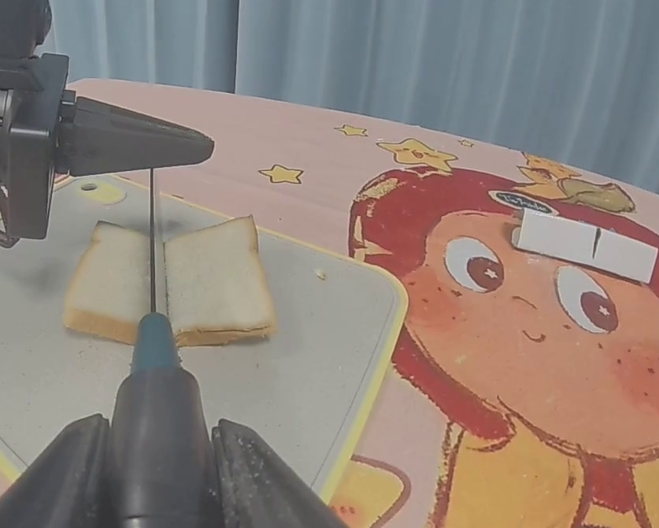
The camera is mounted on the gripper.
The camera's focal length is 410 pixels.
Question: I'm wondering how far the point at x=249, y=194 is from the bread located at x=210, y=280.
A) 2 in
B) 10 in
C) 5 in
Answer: C)

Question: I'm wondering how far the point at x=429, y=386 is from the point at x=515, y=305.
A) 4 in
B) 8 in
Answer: A)

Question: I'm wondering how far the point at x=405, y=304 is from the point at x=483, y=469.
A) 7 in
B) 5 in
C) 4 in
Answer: C)

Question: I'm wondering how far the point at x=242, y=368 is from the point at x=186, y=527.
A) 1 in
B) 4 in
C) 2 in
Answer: B)

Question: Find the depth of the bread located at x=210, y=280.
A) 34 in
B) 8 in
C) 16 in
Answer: B)

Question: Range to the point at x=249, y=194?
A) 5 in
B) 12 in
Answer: B)

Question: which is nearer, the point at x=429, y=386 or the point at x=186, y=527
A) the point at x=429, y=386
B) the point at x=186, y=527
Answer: B)

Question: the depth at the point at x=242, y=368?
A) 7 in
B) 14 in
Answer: A)

